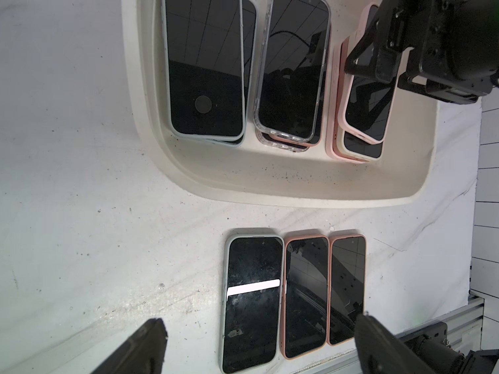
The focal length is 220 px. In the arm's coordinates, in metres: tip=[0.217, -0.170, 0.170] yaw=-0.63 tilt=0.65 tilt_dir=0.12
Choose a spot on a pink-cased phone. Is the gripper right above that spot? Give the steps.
Pink-cased phone: at (354, 235)
Spot straight below the gripper: (179, 244)
Gap right in the picture: about 0.253 m
Gap up in the picture: about -0.013 m (measured parallel to the ground, though from here the point appears above the landing spot)
Picture right, in the arm's axes = (cos(yaw), sin(yaw)) = (cos(-0.63), sin(-0.63)) = (0.808, -0.589)
Picture up, in the arm's axes = (-sin(yaw), cos(yaw)) = (0.589, 0.808)
Move = gap right * picture right + gap up * picture up = 0.253 * (0.808, -0.589) + (-0.013) * (0.589, 0.808) = (0.197, -0.160) m
Goal = tip + move = (0.217, -0.170) + (0.197, -0.160) = (0.414, -0.330) m
Length of the move = sqrt(0.197^2 + (-0.160)^2) = 0.254 m
Lined up (within 0.02 m)? 0.254 >= 0.02, so no
